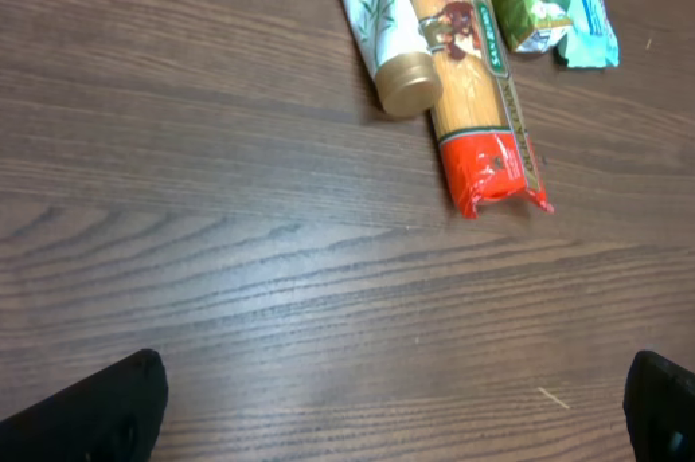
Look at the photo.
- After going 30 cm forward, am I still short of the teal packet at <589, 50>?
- yes
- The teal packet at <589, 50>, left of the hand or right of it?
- For the teal packet at <589, 50>, it's right.
